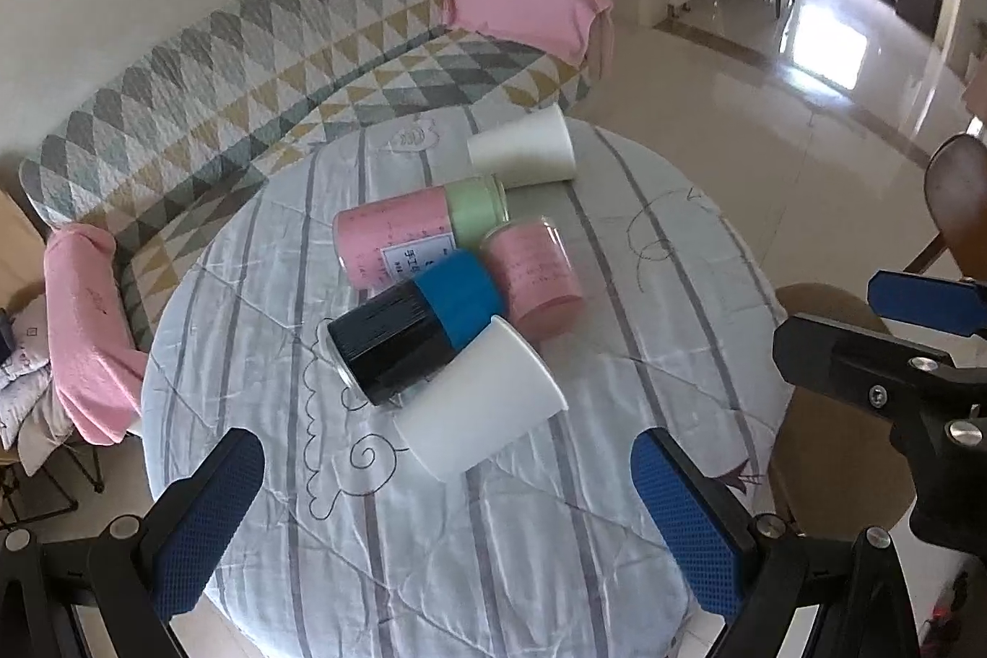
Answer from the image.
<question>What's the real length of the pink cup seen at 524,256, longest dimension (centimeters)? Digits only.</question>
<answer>8.3</answer>
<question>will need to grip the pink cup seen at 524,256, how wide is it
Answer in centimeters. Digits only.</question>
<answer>4.9</answer>
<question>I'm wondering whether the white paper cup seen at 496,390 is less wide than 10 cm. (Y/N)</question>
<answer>Y</answer>
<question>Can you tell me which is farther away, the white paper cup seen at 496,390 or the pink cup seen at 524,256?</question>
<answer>pink cup</answer>
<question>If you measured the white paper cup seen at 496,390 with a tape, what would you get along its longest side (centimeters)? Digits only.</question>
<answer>8.7</answer>
